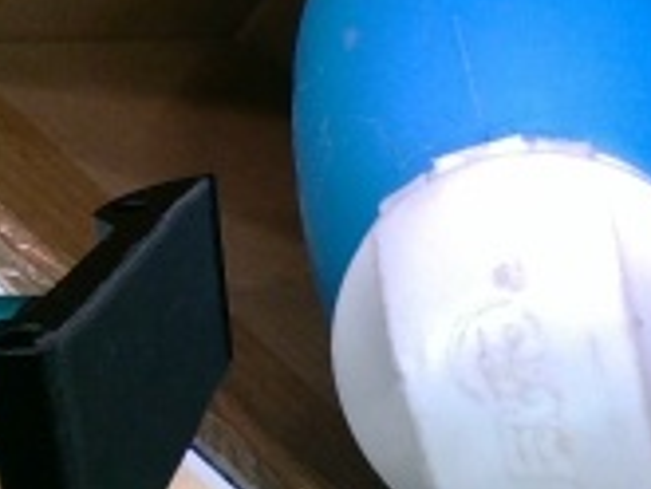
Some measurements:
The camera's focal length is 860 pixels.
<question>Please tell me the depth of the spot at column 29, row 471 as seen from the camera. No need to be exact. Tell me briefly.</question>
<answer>Around 0.07 m.</answer>
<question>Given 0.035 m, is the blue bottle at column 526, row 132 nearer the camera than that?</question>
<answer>no</answer>
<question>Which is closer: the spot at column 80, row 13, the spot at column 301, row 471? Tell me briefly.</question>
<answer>Looks like the spot at column 301, row 471.</answer>
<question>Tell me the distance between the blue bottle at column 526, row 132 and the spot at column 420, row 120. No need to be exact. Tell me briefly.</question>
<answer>It's about 0.01 m.</answer>
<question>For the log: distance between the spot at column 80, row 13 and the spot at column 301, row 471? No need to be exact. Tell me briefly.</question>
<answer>approx 0.10 m</answer>
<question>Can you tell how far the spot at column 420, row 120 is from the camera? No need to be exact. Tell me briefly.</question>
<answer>Estimated at 0.08 m.</answer>
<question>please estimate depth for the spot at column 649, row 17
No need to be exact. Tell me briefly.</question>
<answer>Looks like 0.08 m.</answer>
